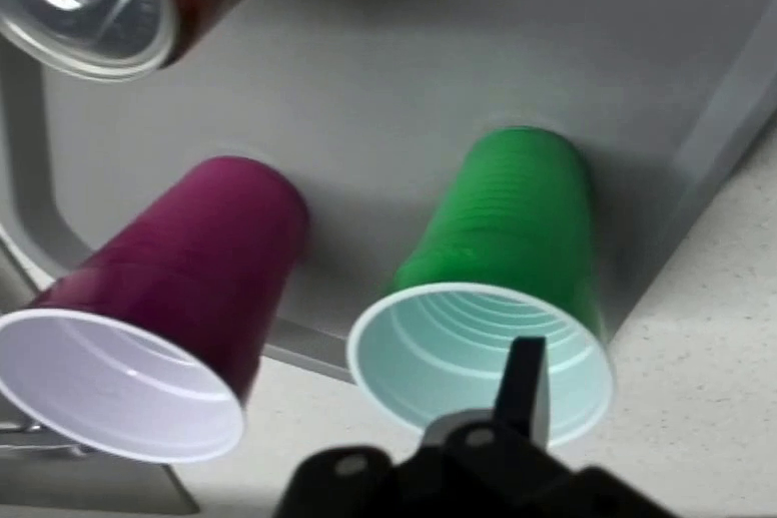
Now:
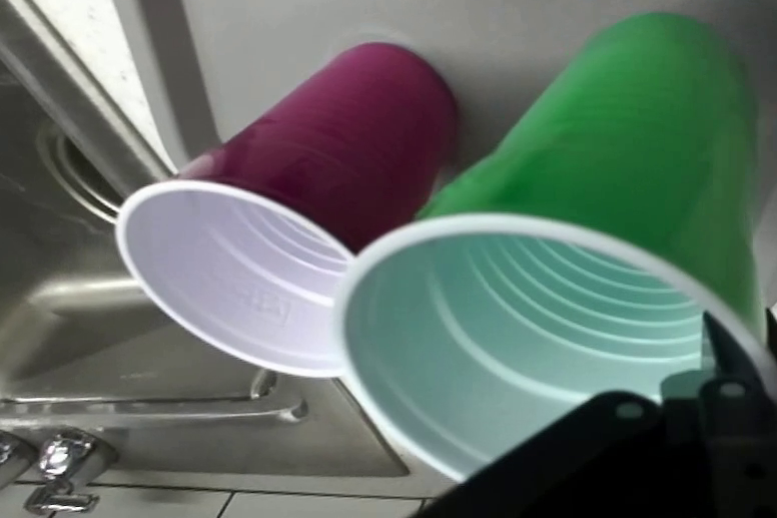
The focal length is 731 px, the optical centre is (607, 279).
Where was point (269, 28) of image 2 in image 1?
[125, 126]
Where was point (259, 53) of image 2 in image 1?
[109, 143]
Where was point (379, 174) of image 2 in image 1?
[236, 294]
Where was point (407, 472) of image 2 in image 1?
[196, 510]
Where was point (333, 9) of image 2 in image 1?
[195, 123]
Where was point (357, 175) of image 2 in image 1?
[217, 299]
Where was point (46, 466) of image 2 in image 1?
out of view
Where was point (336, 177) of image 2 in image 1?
[200, 304]
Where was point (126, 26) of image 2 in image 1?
out of view
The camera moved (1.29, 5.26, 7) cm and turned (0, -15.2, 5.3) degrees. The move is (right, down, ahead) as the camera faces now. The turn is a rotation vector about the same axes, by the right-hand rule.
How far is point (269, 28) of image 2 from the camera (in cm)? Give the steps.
Match in image 1: (125, 126)
Lens distortion: small
Without the rotation = (125, 126) rotated by (0, 15.2, -5.3) degrees = (356, 176)
Disparity in y = 176 − 28 = 148 px
Pixels from centre = 176 − 279 = -103 px
Depth = (focal length × move down − pixels from centre × move ahead) / disparity = (731 × 5.26 − (-103) × 7) / 148 = (3845.06 − (-721)) / 148 = 4566.06 / 148 = 30.9 cm
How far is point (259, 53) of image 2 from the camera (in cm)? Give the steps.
Match in image 1: (109, 143)
Lens distortion: small
Without the rotation = (109, 143) rotated by (0, 15.2, -5.3) degrees = (346, 193)
Disparity in y = 193 − 53 = 140 px
Pixels from centre = 193 − 279 = -86 px
Depth = (focal length × move down − pixels from centre × move ahead) / disparity = (731 × 5.26 − (-86) × 7) / 140 = (3845.06 − (-602)) / 140 = 4447.06 / 140 = 31.8 cm
